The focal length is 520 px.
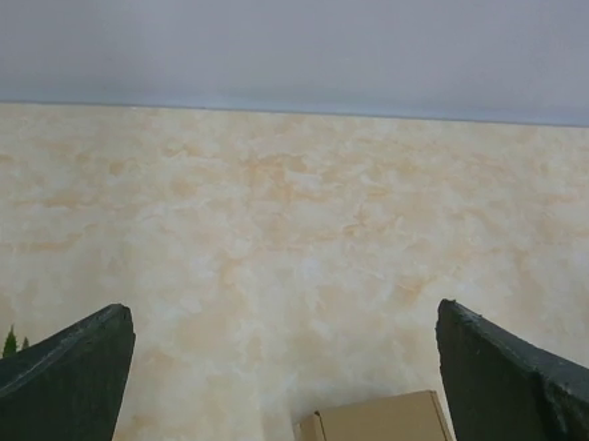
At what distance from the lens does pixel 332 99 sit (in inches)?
26.71

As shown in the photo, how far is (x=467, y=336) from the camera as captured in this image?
0.403ft

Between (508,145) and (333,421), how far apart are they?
0.502 metres

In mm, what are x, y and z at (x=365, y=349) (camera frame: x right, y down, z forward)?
(70, 128, 512)

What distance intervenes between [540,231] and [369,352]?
302 millimetres

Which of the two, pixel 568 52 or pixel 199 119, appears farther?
pixel 568 52

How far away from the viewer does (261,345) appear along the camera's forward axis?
0.488 meters

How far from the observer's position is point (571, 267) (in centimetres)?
64.0

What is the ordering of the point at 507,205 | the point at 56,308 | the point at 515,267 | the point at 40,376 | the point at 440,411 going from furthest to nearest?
1. the point at 507,205
2. the point at 515,267
3. the point at 56,308
4. the point at 440,411
5. the point at 40,376

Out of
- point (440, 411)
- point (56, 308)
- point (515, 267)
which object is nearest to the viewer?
point (440, 411)

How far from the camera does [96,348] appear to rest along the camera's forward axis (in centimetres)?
11.9

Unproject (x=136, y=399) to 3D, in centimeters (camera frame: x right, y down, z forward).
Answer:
(-13.5, 15.3, 43.3)

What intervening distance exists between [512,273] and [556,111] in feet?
1.009

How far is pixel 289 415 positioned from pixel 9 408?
0.406m

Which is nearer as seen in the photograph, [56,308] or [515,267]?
[56,308]

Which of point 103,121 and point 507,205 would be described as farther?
point 507,205

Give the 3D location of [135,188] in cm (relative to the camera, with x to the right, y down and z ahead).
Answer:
(-17.0, -3.4, 55.1)

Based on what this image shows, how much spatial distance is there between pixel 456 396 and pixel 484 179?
1.980ft

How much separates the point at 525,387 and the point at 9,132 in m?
0.589

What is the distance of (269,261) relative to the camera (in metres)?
0.541

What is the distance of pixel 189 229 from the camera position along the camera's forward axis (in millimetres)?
539

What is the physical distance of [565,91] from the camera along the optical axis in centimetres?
74.7

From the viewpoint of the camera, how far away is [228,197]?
57.3cm
